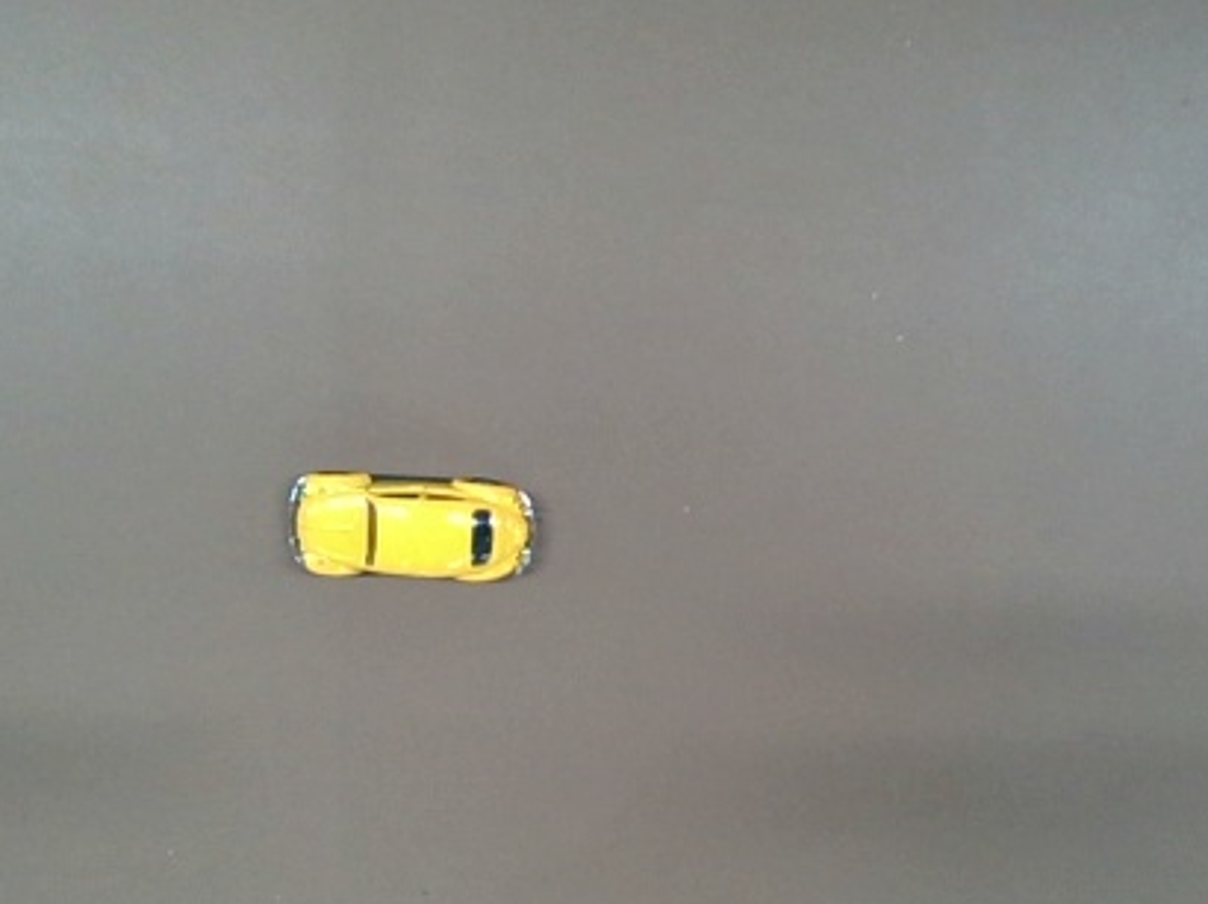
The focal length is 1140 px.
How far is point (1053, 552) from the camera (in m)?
0.55
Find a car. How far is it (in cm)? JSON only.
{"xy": [357, 525], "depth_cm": 51.2}
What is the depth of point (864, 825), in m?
0.57
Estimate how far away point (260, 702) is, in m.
0.55
